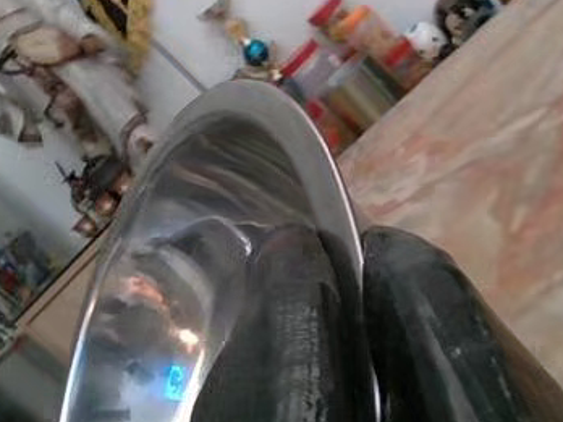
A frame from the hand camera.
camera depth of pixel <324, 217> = 98 mm.
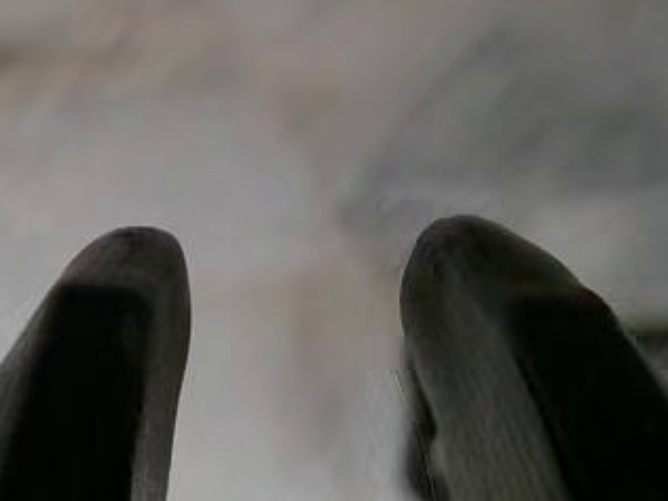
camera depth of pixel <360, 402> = 684 mm.
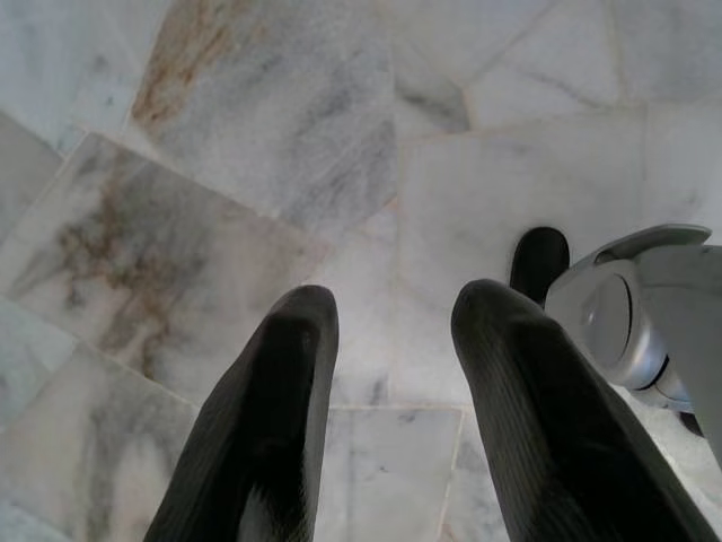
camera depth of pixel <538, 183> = 627 mm.
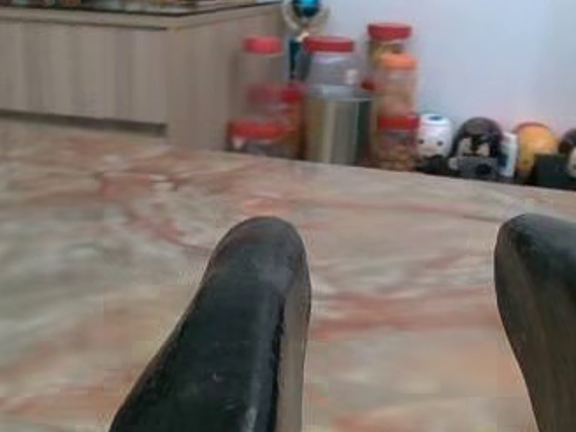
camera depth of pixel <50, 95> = 1190 mm.
